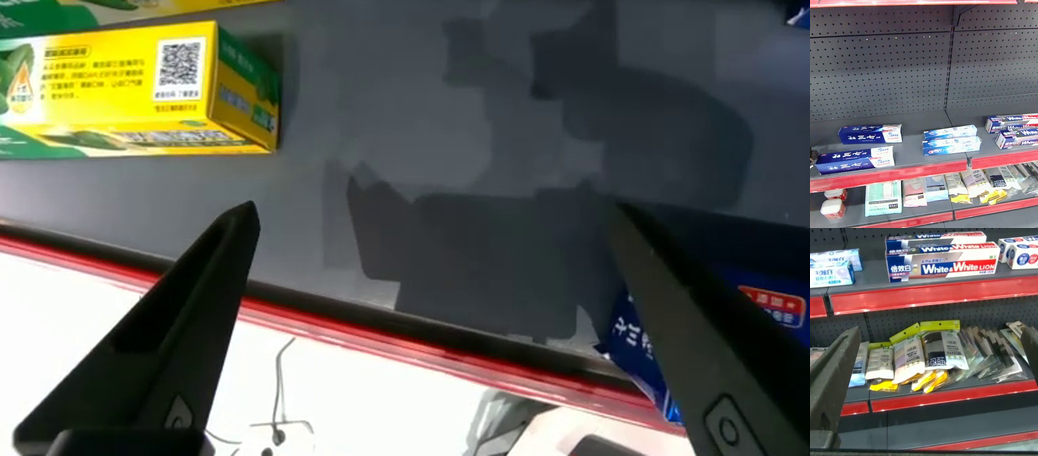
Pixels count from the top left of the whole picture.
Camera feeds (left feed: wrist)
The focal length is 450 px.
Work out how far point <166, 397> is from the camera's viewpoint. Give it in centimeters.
Around 8.0cm.
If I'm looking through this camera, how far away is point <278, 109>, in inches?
I'd say 7.4in.
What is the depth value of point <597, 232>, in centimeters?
16.3cm, roughly.
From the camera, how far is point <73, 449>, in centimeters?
Its depth is about 6.1cm.
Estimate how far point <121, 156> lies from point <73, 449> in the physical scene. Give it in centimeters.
It comes to 17.7cm.
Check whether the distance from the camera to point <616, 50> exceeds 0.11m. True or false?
True.
